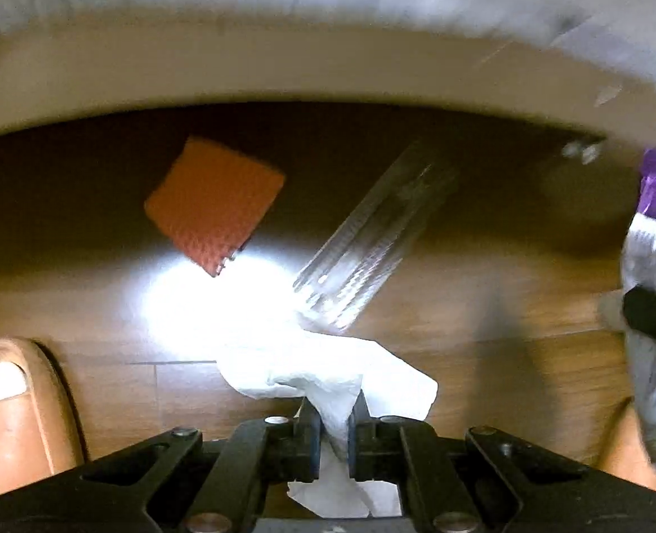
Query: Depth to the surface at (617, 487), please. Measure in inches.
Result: 2.2 in
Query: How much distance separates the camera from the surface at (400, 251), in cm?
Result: 36.3 cm
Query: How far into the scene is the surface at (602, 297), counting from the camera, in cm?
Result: 39.8 cm
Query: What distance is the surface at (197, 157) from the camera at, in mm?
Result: 340 mm
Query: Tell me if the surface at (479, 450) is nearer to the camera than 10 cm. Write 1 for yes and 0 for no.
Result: 1
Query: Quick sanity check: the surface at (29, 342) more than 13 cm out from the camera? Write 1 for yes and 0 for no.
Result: 1
